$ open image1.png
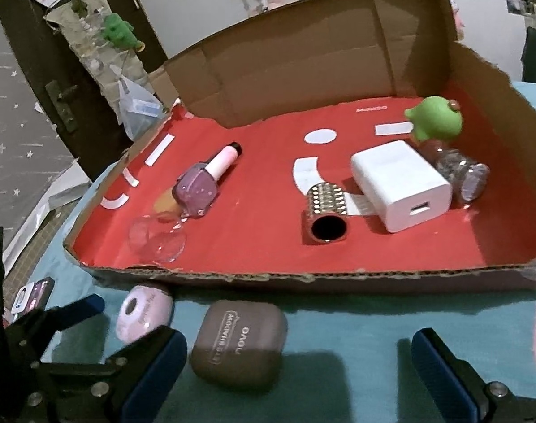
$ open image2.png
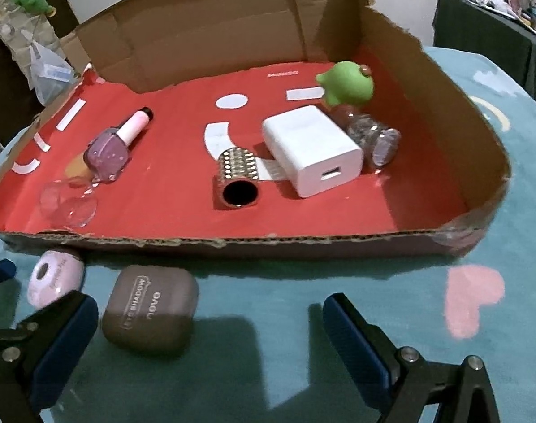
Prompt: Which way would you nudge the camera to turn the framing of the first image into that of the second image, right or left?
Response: right

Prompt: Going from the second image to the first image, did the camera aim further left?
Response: yes

